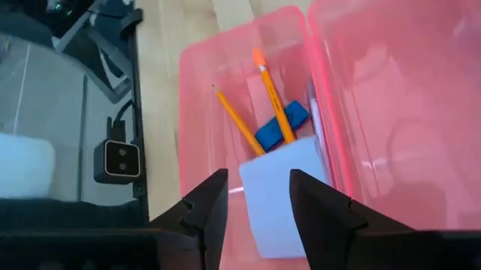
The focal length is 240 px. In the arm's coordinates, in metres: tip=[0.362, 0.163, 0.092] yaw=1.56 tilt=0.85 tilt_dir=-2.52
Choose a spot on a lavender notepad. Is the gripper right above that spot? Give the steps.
Lavender notepad: at (282, 190)
Where the gripper would land: (323, 191)
Error right in the image ≈ -0.024 m
Error up in the image ≈ 0.000 m
Image right, in the arm's axes = (cos(yaw), sin(yaw)) = (cos(1.56), sin(1.56)) = (0.011, 1.000)
Image up, in the arm's axes = (-sin(yaw), cos(yaw)) = (-1.000, 0.011)
Move = error right · image right + error up · image up = -0.024 · (0.011, 1.000) + 0.000 · (-1.000, 0.011) = (0.000, -0.024) m
Target = tip + move = (0.362, 0.163) + (0.000, -0.024) = (0.362, 0.139) m
Distance to move = √(0.000² + (-0.024)²) = 0.024 m
Lined up (within 0.02 m)? 0.024 ≥ 0.02, so no
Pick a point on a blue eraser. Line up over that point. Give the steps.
Blue eraser: at (297, 115)
Where the gripper would land: (323, 191)
Error right in the image ≈ -0.013 m
Error up in the image ≈ 0.064 m
Image right, in the arm's axes = (cos(yaw), sin(yaw)) = (cos(1.56), sin(1.56)) = (0.011, 1.000)
Image up, in the arm's axes = (-sin(yaw), cos(yaw)) = (-1.000, 0.011)
Move = error right · image right + error up · image up = -0.013 · (0.011, 1.000) + 0.064 · (-1.000, 0.011) = (-0.064, -0.012) m
Target = tip + move = (0.362, 0.163) + (-0.064, -0.012) = (0.298, 0.151) m
Distance to move = √((-0.064)² + (-0.012)²) = 0.065 m
Lined up before moving (within 0.02 m)? 0.065 ≥ 0.02, so no
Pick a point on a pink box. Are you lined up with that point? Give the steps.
Pink box: at (248, 45)
Where the gripper would land: (323, 191)
Error right in the image ≈ -0.064 m
Error up in the image ≈ 0.159 m
Image right, in the arm's axes = (cos(yaw), sin(yaw)) = (cos(1.56), sin(1.56)) = (0.011, 1.000)
Image up, in the arm's axes = (-sin(yaw), cos(yaw)) = (-1.000, 0.011)
Move = error right · image right + error up · image up = -0.064 · (0.011, 1.000) + 0.159 · (-1.000, 0.011) = (-0.160, -0.062) m
Target = tip + move = (0.362, 0.163) + (-0.160, -0.062) = (0.202, 0.101) m
Distance to move = √((-0.160)² + (-0.062)²) = 0.172 m
Lined up (within 0.02 m)? 0.172 ≥ 0.02, so no
